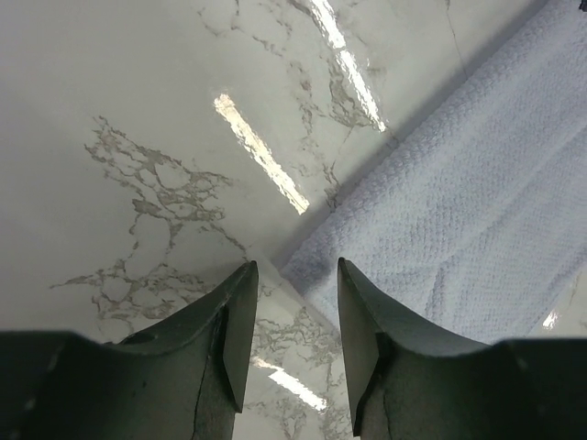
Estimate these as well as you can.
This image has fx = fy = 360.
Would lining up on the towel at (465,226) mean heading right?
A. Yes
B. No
A. Yes
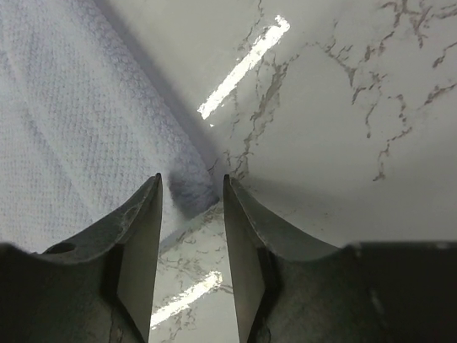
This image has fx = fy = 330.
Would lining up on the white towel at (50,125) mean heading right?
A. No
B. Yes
A. No
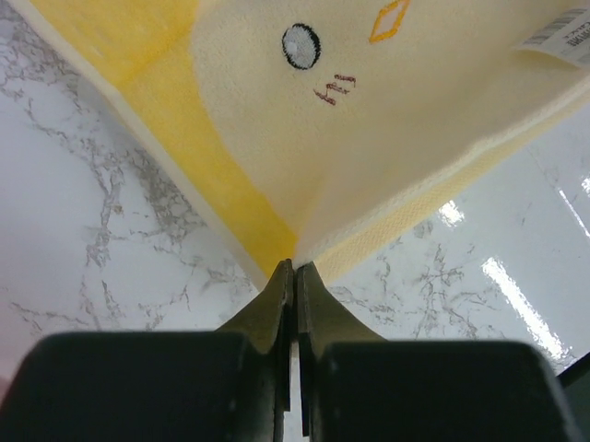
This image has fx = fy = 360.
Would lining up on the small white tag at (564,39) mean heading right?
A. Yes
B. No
A. Yes
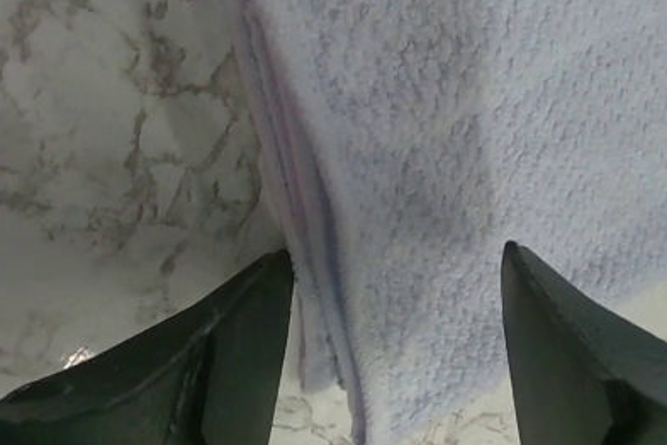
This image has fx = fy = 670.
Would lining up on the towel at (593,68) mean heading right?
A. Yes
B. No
A. Yes
